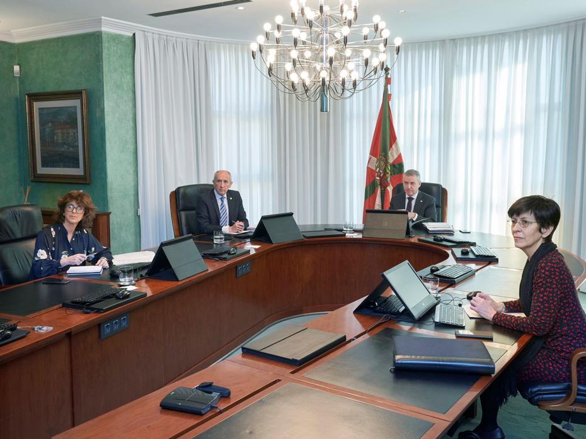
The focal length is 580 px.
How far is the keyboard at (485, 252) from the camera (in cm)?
414.3
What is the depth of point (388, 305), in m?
2.842
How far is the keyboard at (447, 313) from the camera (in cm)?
274.0
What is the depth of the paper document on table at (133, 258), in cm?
401.6
